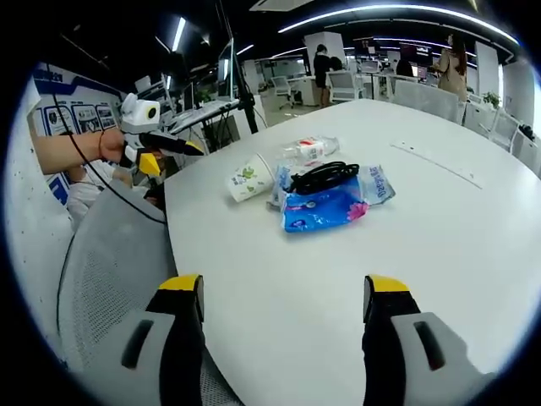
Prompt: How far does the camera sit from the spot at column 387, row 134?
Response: approximately 46.7 centimetres

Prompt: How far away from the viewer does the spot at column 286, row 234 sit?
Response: approximately 26.2 centimetres

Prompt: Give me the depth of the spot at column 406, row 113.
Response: approximately 63.2 centimetres

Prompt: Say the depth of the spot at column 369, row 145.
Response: approximately 42.6 centimetres

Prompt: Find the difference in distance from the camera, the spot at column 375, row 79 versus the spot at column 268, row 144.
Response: approximately 234.1 centimetres

